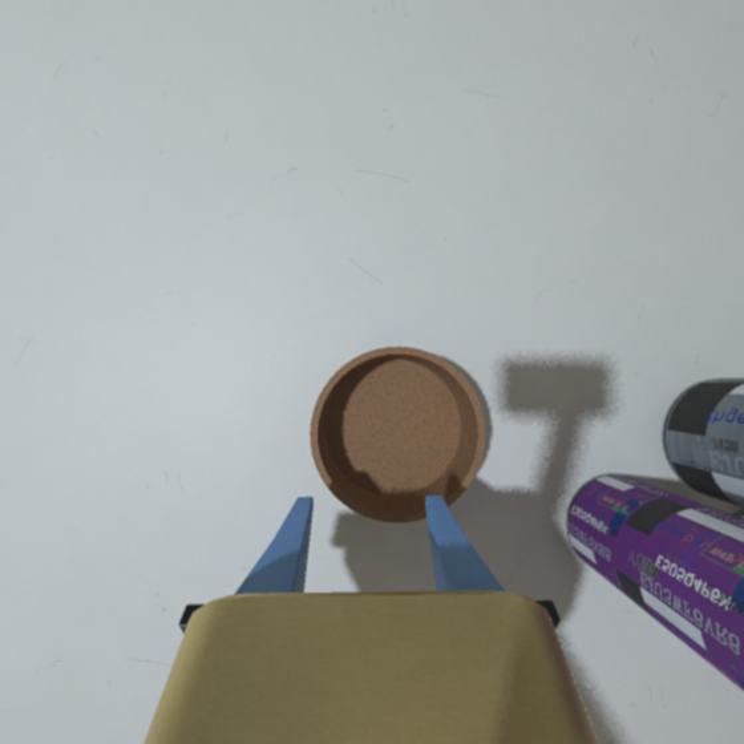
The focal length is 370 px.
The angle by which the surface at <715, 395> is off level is 90°.
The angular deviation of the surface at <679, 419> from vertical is 0°.
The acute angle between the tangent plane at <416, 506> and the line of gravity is 2°.
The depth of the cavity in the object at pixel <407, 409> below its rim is 2.7cm.
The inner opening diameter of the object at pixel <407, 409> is 7.6cm.
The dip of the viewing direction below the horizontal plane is 88°.
